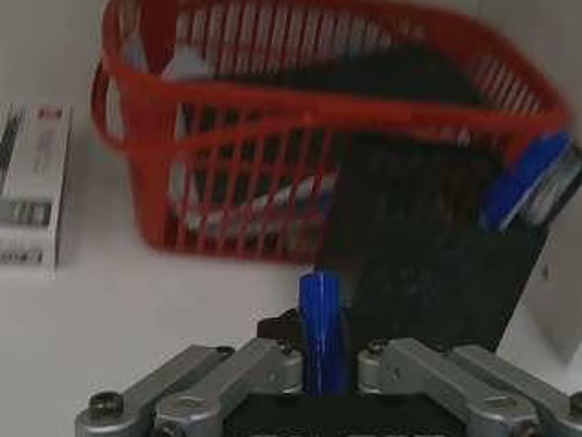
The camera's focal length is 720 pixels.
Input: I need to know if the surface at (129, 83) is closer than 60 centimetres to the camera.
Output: yes
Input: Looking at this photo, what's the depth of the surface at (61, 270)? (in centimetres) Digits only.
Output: 36.5
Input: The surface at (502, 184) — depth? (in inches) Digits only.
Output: 11.8
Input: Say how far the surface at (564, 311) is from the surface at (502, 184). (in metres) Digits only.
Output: 0.127
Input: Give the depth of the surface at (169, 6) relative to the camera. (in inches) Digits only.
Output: 18.2
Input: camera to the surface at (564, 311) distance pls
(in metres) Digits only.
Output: 0.392
